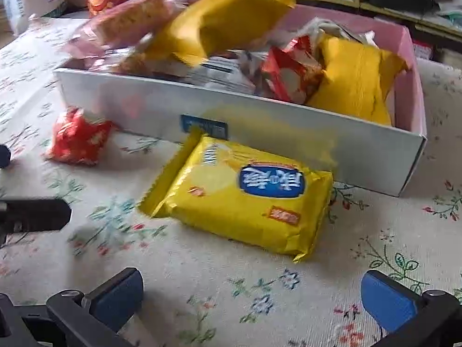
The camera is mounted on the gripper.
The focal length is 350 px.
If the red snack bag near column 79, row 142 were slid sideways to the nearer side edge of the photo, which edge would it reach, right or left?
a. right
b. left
b
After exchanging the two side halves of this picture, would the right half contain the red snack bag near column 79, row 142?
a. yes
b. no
a
